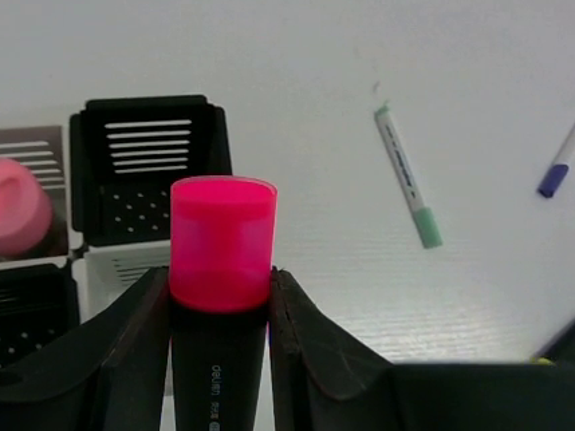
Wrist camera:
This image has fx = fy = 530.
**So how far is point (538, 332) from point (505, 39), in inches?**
10.7 in

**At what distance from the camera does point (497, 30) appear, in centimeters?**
51.1 cm

